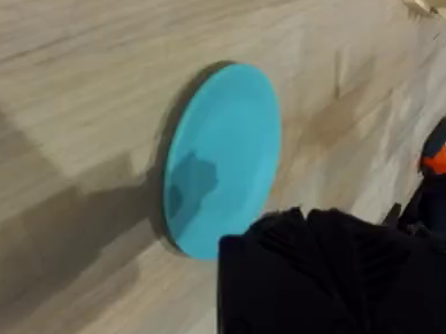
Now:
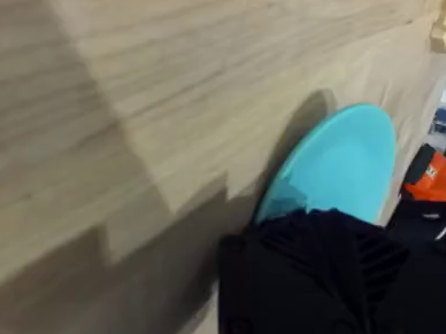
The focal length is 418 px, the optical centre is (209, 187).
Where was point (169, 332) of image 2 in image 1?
[75, 272]
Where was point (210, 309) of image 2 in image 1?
[129, 258]
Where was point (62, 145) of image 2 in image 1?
out of view
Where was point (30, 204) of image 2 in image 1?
out of view
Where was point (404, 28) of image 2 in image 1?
out of view
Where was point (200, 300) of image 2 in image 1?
[110, 247]
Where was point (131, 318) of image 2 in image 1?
[18, 252]
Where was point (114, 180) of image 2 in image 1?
out of view
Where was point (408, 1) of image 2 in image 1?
out of view
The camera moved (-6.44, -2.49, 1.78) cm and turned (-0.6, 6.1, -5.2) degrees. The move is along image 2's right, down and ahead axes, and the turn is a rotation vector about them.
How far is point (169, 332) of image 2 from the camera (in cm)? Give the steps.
Match in image 1: (75, 272)
Lens distortion: small
With the camera's turn undone = (75, 272) rotated by (0.6, -6.1, 5.2) degrees = (17, 256)
Parallax in x = 17 - 169 = -152 px
Pixels from centre = 17 - 209 = -192 px
Depth = (focal length × move right - pixels from centre × move ahead) / parallax = (418 × (-6.44) - (-192) × 1.78) / (-152) = (-2691.92 - (-341.76)) / (-152) = -2350.16 / (-152) = 15.5 cm
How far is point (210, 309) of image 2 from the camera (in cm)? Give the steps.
Match in image 1: (129, 258)
Lens distortion: small
With the camera's turn undone = (129, 258) rotated by (0.6, -6.1, 5.2) degrees = (76, 246)
Parallax in x = 76 - 210 = -134 px
Pixels from centre = 76 - 209 = -133 px
Depth = (focal length × move right - pixels from centre × move ahead) / parallax = (418 × (-6.44) - (-133) × 1.78) / (-134) = (-2691.92 - (-236.74)) / (-134) = -2455.18 / (-134) = 18.3 cm
